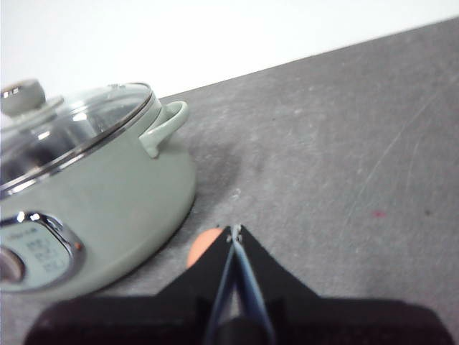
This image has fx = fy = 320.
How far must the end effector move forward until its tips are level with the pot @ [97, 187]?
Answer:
Along the tool axis, the pot sits beyond the tool tip by 5.3in.
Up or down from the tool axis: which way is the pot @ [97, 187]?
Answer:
In the gripper's own frame, pointing straight at the pot @ [97, 187] requires the gripper to move down.
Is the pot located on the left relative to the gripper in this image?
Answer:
yes
